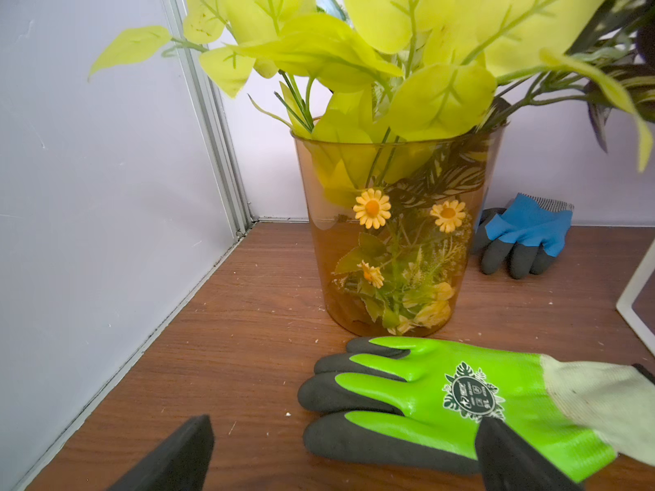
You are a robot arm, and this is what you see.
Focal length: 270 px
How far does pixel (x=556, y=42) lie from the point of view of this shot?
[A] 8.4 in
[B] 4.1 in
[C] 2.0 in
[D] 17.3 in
[B] 4.1 in
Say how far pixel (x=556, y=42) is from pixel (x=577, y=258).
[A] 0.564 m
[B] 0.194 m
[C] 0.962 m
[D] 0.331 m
[D] 0.331 m
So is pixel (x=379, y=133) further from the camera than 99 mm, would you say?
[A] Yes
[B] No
[A] Yes
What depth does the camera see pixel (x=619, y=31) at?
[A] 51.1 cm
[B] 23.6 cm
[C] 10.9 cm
[C] 10.9 cm
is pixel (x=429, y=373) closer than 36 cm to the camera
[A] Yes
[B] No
[A] Yes
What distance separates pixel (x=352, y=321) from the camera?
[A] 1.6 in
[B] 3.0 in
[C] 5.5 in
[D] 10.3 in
[D] 10.3 in
